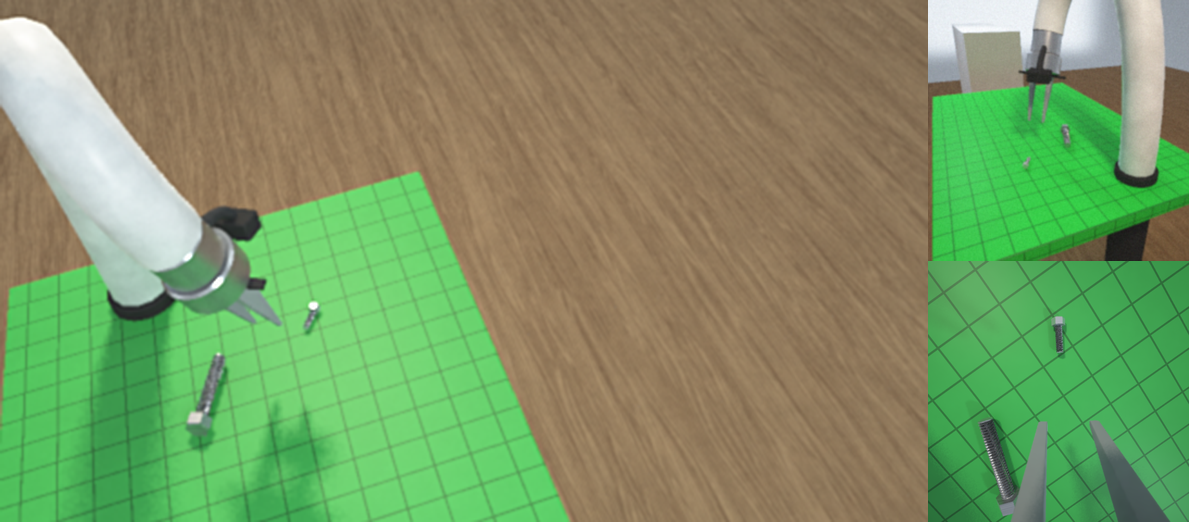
**Question:** Tell me the distance from the viewpoint to the spot at pixel (x=960, y=411). In cm, please.
**Answer:** About 17.1 cm.

**Question:** Report the depth value at the bolt @ (x=1058, y=325). In cm, please.
**Answer:** Approximately 16.6 cm.

**Question:** Looking at this photo, what's the depth of the spot at pixel (x=1119, y=317) in cm?
**Answer:** About 18.3 cm from the camera.

